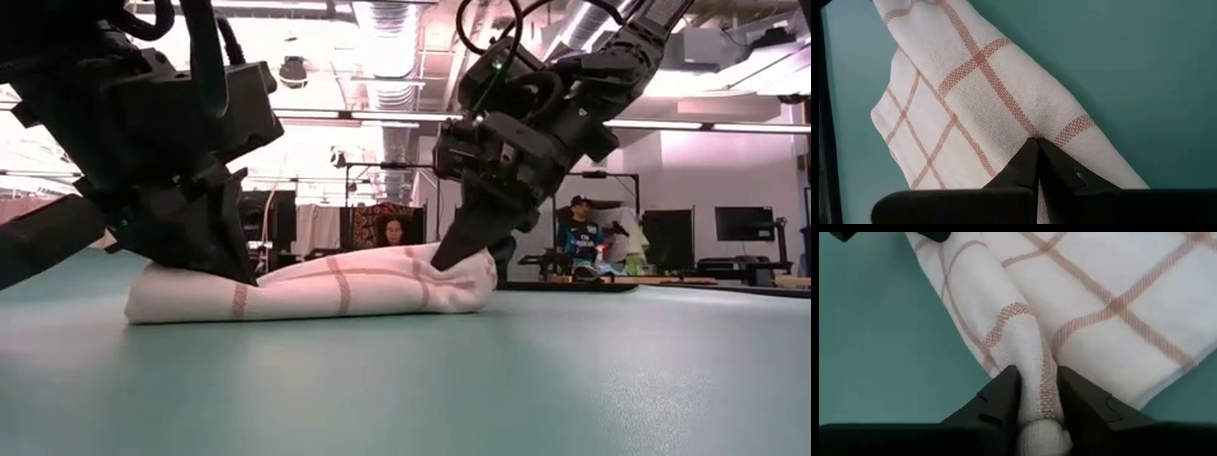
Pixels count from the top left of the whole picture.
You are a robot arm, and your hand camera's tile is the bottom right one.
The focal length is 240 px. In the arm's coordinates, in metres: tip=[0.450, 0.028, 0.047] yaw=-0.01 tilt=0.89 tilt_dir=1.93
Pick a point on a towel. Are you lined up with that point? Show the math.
Towel: pixel (1121, 283)
Spot straight below the gripper: (1036, 376)
Error right in the image ≈ 0.044 m
Error up in the image ≈ 0.051 m
Image right, in the arm's axes = (cos(yaw), sin(yaw)) = (cos(-0.01), sin(-0.01)) = (1.000, -0.010)
Image up, in the arm's axes = (-sin(yaw), cos(yaw)) = (0.010, 1.000)
Move = error right × image right + error up × image up = 0.044 × (1.000, -0.010) + 0.051 × (0.010, 1.000) = (0.045, 0.051) m
Target = tip + move = (0.450, 0.028) + (0.045, 0.051) = (0.495, 0.079) m
Distance to move = √(0.045² + 0.051²) = 0.068 m
Lined up (within 0.02 m)? 0.068 ≥ 0.02, so no
